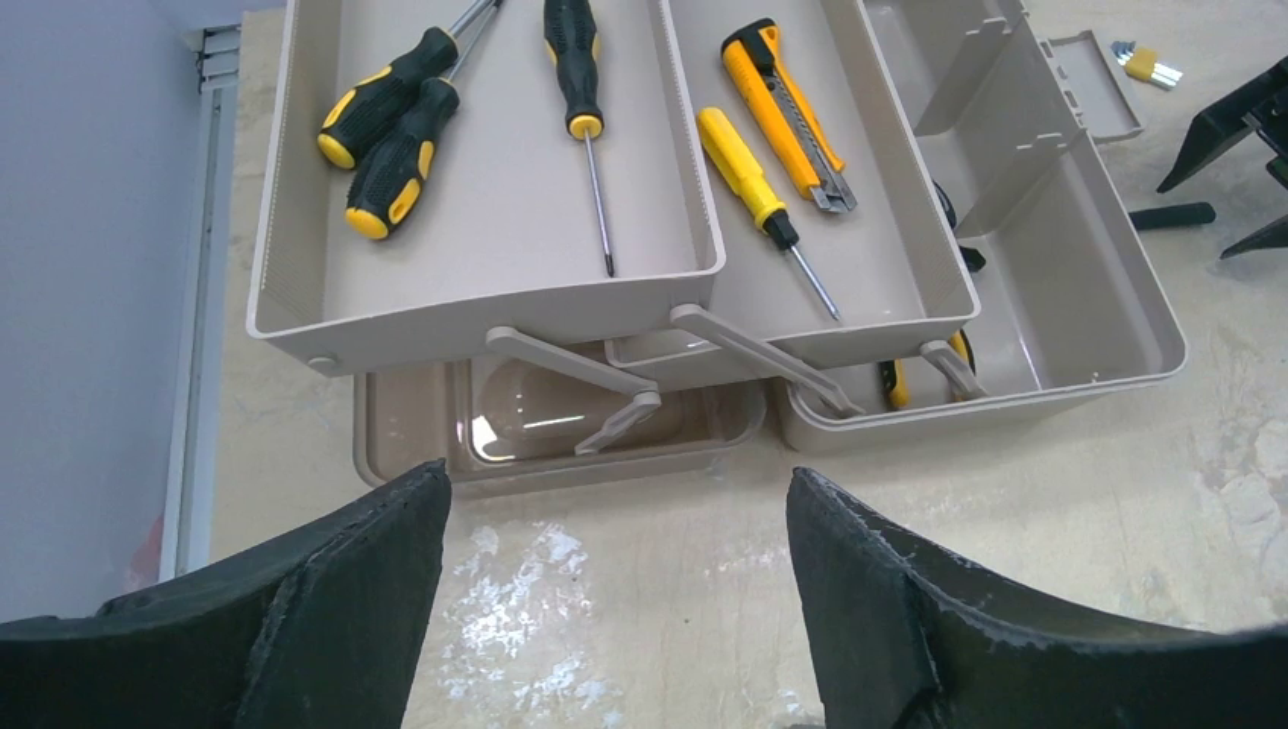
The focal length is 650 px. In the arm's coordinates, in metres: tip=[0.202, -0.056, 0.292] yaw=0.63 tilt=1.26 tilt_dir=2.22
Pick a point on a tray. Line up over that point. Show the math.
Tray: at (542, 292)
Going straight down, the gripper lands at: (664, 592)
Error right in the picture ≈ -0.033 m
Error up in the picture ≈ 0.079 m
Picture right, in the arm's axes = (cos(yaw), sin(yaw)) = (cos(0.63), sin(0.63)) = (0.808, 0.589)
Picture up, in the arm's axes = (-sin(yaw), cos(yaw)) = (-0.589, 0.808)
Move = error right × picture right + error up × picture up = -0.033 × (0.808, 0.589) + 0.079 × (-0.589, 0.808) = (-0.073, 0.044) m
New position = tip + move = (0.202, -0.056) + (-0.073, 0.044) = (0.129, -0.012) m
Distance to move = √((-0.073)² + 0.044²) = 0.085 m
Already lined up (within 0.02 m)? 0.085 ≥ 0.02, so no
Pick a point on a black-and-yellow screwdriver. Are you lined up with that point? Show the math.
Black-and-yellow screwdriver: at (391, 175)
Going straight down, the gripper lands at: (664, 592)
Error right in the picture ≈ -0.104 m
Error up in the picture ≈ 0.144 m
Picture right, in the arm's axes = (cos(yaw), sin(yaw)) = (cos(0.63), sin(0.63)) = (0.808, 0.589)
Picture up, in the arm's axes = (-sin(yaw), cos(yaw)) = (-0.589, 0.808)
Move = error right × picture right + error up × picture up = -0.104 × (0.808, 0.589) + 0.144 × (-0.589, 0.808) = (-0.169, 0.055) m
New position = tip + move = (0.202, -0.056) + (-0.169, 0.055) = (0.033, -0.001) m
Distance to move = √((-0.169)² + 0.055²) = 0.178 m
Lined up (within 0.02 m)? 0.178 ≥ 0.02, so no
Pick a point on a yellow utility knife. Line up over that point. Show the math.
Yellow utility knife: at (775, 99)
Going straight down, the gripper lands at: (664, 592)
Error right in the picture ≈ 0.070 m
Error up in the picture ≈ 0.254 m
Picture right, in the arm's axes = (cos(yaw), sin(yaw)) = (cos(0.63), sin(0.63)) = (0.808, 0.589)
Picture up, in the arm's axes = (-sin(yaw), cos(yaw)) = (-0.589, 0.808)
Move = error right × picture right + error up × picture up = 0.070 × (0.808, 0.589) + 0.254 × (-0.589, 0.808) = (-0.093, 0.246) m
New position = tip + move = (0.202, -0.056) + (-0.093, 0.246) = (0.109, 0.190) m
Distance to move = √((-0.093)² + 0.246²) = 0.263 m
Already lined up (within 0.02 m)? 0.263 ≥ 0.02, so no
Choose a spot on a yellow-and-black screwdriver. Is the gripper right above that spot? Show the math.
Yellow-and-black screwdriver: at (584, 52)
Going straight down, the gripper lands at: (664, 592)
Error right in the picture ≈ -0.028 m
Error up in the picture ≈ 0.215 m
Picture right, in the arm's axes = (cos(yaw), sin(yaw)) = (cos(0.63), sin(0.63)) = (0.808, 0.589)
Picture up, in the arm's axes = (-sin(yaw), cos(yaw)) = (-0.589, 0.808)
Move = error right × picture right + error up × picture up = -0.028 × (0.808, 0.589) + 0.215 × (-0.589, 0.808) = (-0.149, 0.157) m
New position = tip + move = (0.202, -0.056) + (-0.149, 0.157) = (0.053, 0.101) m
Distance to move = √((-0.149)² + 0.157²) = 0.216 m
Lined up (within 0.02 m)? 0.216 ≥ 0.02, so no
